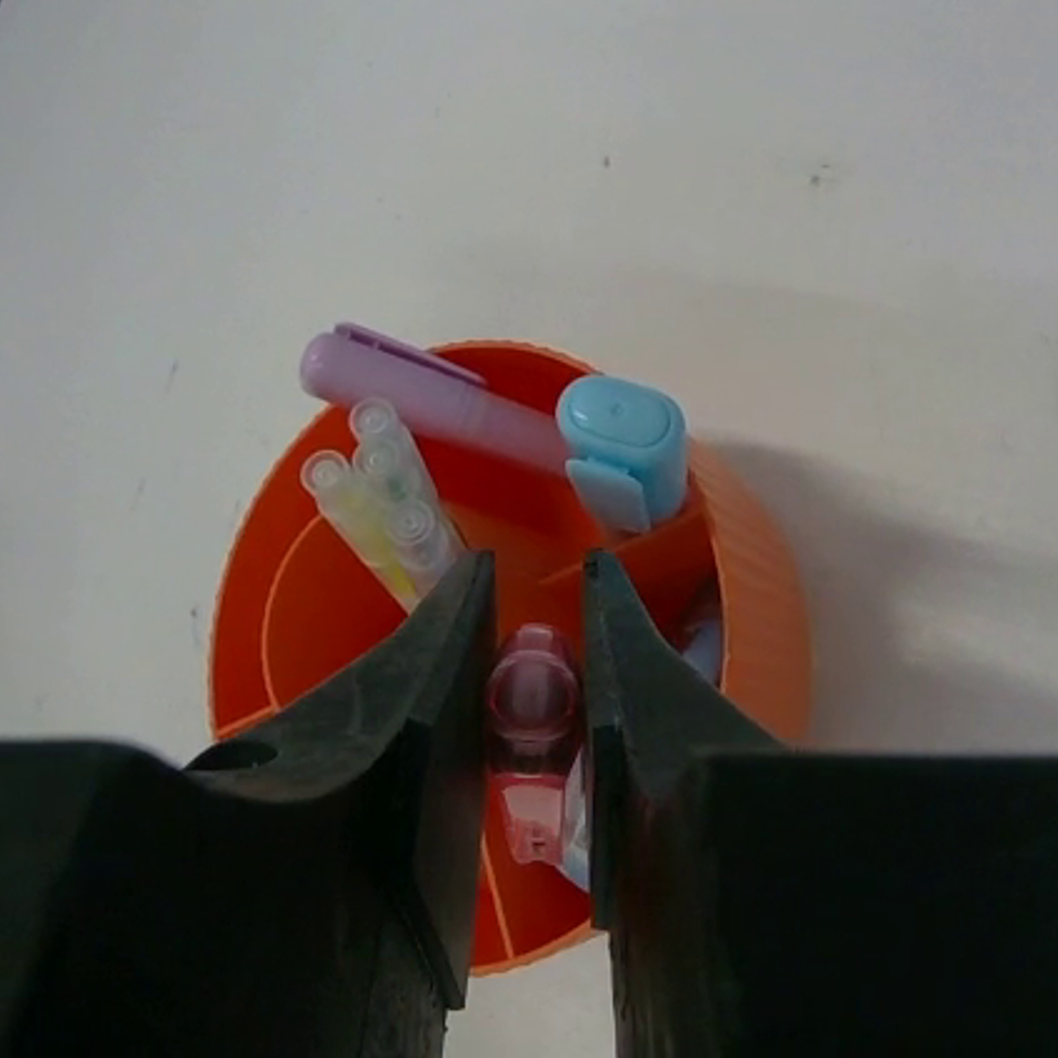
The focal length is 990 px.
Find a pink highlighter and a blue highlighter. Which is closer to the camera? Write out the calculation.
Pink highlighter: pixel (351, 363), depth: about 23.8 cm
Blue highlighter: pixel (624, 431), depth: about 17.2 cm
Compare the depths: 17.2 < 23.8
Closer: blue highlighter
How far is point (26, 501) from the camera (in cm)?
47.7
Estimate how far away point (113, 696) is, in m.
0.413
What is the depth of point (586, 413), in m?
0.174
